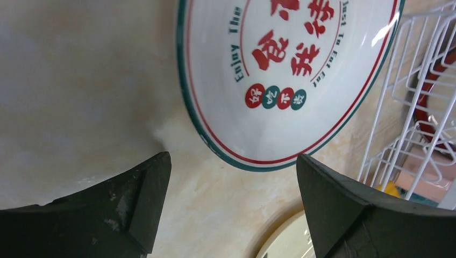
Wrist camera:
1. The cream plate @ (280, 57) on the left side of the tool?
no
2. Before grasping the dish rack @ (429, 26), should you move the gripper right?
yes
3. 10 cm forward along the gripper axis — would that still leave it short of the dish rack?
yes
